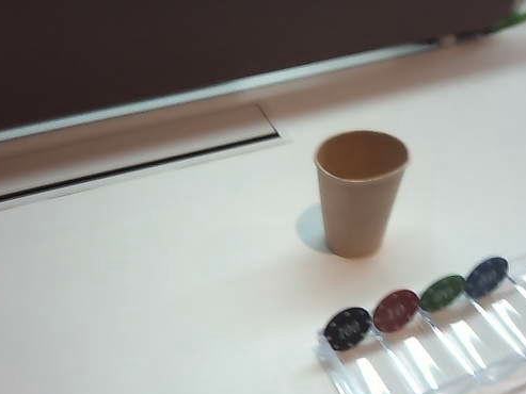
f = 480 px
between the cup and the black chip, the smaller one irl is the black chip.
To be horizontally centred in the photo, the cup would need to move left.
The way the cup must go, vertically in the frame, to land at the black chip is down.
